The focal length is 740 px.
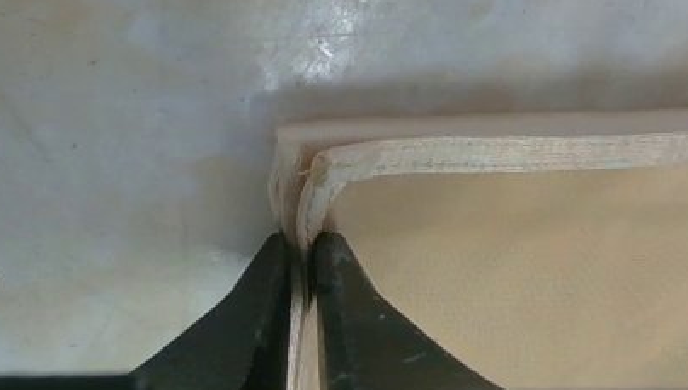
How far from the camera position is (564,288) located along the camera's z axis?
0.610 ft

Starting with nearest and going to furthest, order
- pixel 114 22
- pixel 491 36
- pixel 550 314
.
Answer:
1. pixel 114 22
2. pixel 491 36
3. pixel 550 314

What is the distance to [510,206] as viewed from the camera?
0.167 m

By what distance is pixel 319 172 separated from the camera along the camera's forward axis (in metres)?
0.143

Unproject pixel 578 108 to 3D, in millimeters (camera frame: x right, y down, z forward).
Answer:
(49, -18, 156)

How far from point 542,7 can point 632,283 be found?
0.086 m

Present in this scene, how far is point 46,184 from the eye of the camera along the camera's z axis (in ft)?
0.424

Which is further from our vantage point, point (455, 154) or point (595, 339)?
point (595, 339)

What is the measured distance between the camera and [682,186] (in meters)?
0.179

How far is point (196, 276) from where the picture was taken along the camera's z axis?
0.150 metres

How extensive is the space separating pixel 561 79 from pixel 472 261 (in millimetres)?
47

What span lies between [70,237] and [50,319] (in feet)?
0.066

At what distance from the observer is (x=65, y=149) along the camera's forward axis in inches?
4.99

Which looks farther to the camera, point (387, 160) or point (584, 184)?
point (584, 184)

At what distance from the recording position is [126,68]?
122 mm

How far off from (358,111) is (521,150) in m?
0.040

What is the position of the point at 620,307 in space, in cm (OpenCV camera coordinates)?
(7.2, 2.9, 19.7)

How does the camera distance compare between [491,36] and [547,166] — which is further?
[547,166]

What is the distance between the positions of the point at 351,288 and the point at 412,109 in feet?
0.148

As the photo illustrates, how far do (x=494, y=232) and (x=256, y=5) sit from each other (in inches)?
3.11

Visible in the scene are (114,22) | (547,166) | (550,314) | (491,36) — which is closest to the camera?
(114,22)

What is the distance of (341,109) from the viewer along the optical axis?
0.457ft

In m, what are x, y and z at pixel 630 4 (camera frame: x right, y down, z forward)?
(0.056, -0.038, 0.146)
